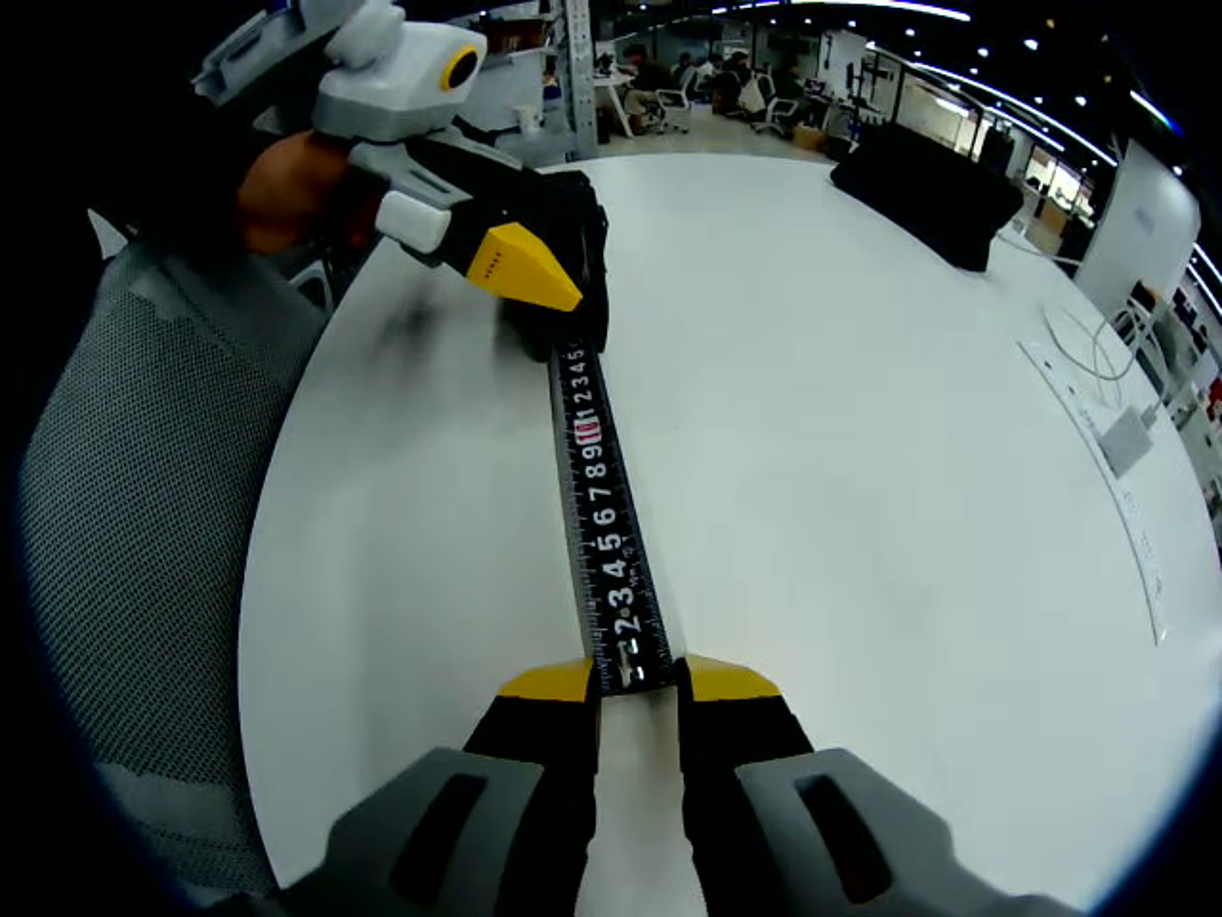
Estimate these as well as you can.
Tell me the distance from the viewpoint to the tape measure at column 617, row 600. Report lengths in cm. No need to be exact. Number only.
12
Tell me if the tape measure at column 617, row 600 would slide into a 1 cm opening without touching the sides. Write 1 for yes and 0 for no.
0
